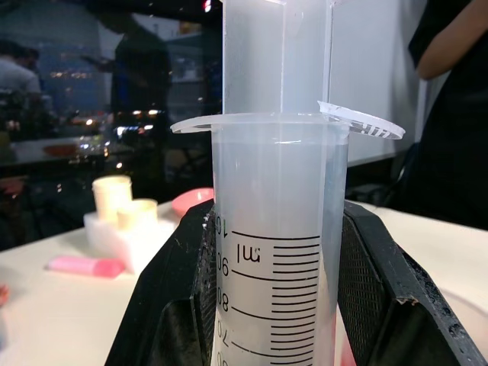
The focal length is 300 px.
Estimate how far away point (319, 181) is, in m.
0.075
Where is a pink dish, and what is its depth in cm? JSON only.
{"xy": [184, 202], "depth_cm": 64.9}
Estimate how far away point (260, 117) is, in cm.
7.3
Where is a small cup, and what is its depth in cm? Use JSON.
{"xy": [112, 191], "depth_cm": 48.0}
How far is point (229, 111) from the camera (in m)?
0.082
